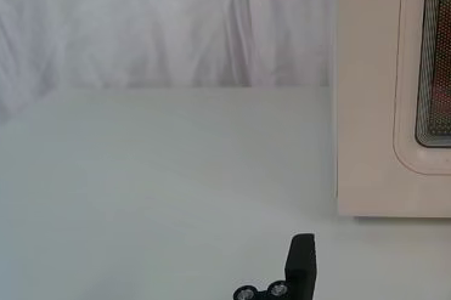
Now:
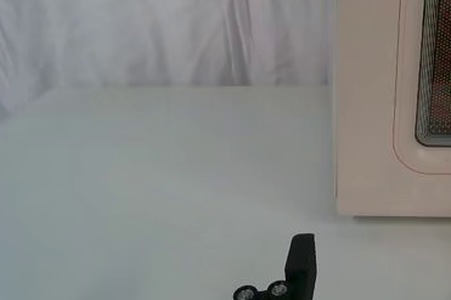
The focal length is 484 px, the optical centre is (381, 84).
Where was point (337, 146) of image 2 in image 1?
[337, 147]
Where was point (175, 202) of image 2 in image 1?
[176, 202]
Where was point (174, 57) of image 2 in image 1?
[175, 58]
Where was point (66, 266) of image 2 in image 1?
[67, 266]
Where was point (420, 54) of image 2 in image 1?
[420, 55]
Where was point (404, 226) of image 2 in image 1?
[404, 227]
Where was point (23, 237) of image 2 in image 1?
[25, 237]
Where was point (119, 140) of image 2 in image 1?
[120, 141]
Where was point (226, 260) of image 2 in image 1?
[227, 260]
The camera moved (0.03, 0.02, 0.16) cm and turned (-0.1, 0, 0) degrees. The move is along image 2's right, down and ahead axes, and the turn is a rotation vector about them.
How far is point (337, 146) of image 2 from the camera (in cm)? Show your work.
Match in image 1: (337, 147)
Lens distortion: small
Corrected for the turn = (337, 147) rotated by (0.1, 0, 0) degrees = (337, 146)
Parallax in x = 337 - 337 = 0 px, too small to triangulate
Depth by eye ≈ 33.2 cm
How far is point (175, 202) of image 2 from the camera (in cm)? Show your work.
Match in image 1: (176, 202)
Lens distortion: small
Corrected for the turn = (176, 202) rotated by (0.1, 0, 0) degrees = (176, 201)
Parallax in x = 176 - 175 = 1 px, too small to triangulate
Depth by eye ≈ 39.7 cm
